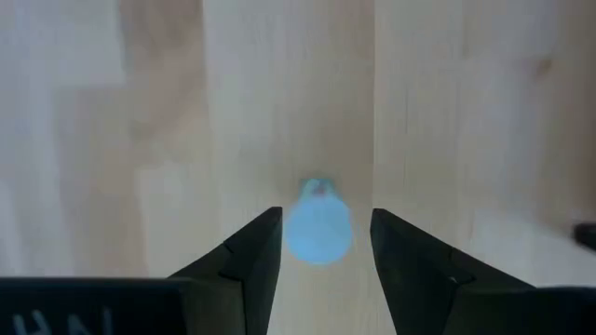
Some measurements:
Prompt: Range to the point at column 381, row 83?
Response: The depth is 16.5 cm.

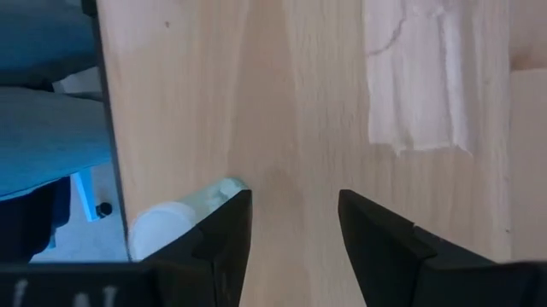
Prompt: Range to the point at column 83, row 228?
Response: The depth is 124.8 cm.

